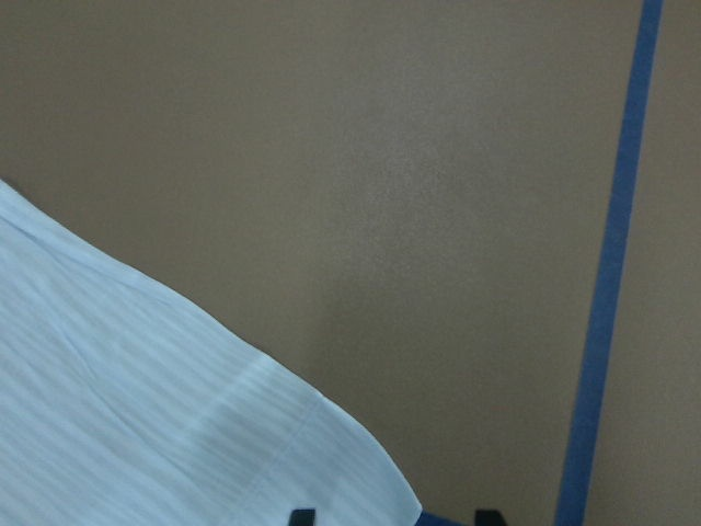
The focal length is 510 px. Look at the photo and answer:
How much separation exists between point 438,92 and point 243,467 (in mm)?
177

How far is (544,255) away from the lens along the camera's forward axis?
0.687 feet

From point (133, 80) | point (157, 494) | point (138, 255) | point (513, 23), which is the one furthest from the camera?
point (513, 23)

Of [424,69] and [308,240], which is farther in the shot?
[424,69]

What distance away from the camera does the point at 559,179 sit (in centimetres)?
22.2

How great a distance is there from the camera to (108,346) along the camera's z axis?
0.187m

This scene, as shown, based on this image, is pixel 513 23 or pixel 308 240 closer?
pixel 308 240

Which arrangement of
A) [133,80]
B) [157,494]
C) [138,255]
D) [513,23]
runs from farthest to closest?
[513,23]
[133,80]
[138,255]
[157,494]

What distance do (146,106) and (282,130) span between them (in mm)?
60

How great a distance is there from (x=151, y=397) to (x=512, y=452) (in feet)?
0.432

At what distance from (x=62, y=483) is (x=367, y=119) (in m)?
0.182

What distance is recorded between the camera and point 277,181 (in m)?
0.214

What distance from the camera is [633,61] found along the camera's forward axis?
0.245m

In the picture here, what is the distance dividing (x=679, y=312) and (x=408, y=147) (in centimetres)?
13.1

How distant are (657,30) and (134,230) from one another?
0.873ft

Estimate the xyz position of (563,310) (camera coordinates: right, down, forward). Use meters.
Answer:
(0.084, 0.020, 0.202)

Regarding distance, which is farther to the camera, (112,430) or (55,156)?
(55,156)

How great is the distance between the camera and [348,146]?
22.1 cm

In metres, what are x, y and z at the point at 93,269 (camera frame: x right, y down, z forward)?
(-0.100, 0.003, 0.196)

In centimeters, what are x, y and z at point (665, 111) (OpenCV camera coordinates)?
(14.7, -7.0, 23.6)

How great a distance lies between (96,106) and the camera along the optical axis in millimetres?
220

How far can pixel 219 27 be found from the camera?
238 millimetres

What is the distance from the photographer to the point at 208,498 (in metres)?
0.172
